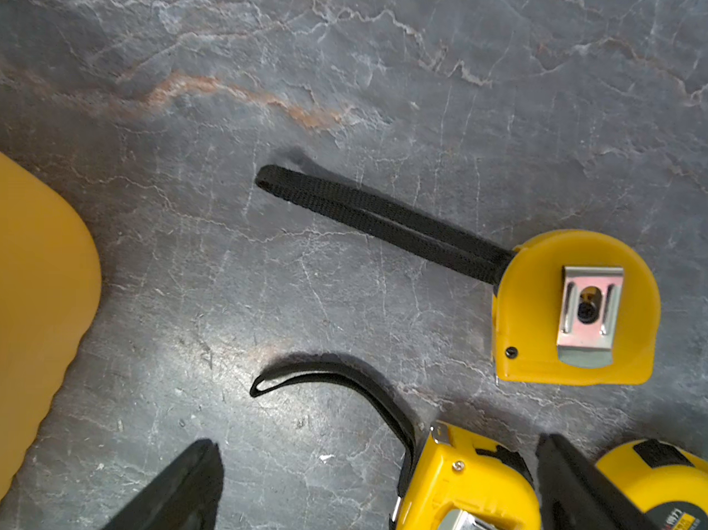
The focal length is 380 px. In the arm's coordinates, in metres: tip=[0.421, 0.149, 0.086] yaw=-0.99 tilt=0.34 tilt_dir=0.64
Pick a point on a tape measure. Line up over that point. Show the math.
Tape measure: pixel (466, 509)
Going straight down, the gripper lands at: (381, 354)
Error right in the image ≈ 0.036 m
Error up in the image ≈ -0.054 m
Image right, in the arm's axes = (cos(yaw), sin(yaw)) = (cos(-0.99), sin(-0.99)) = (0.549, -0.836)
Image up, in the arm's axes = (-sin(yaw), cos(yaw)) = (0.836, 0.549)
Move = error right · image right + error up · image up = 0.036 · (0.549, -0.836) + (-0.054) · (0.836, 0.549) = (-0.025, -0.060) m
New position = tip + move = (0.421, 0.149) + (-0.025, -0.060) = (0.396, 0.089) m
Distance to move = √((-0.025)² + (-0.060)²) = 0.065 m
Lined up to begin with (within 0.02 m)? 0.065 ≥ 0.02, so no
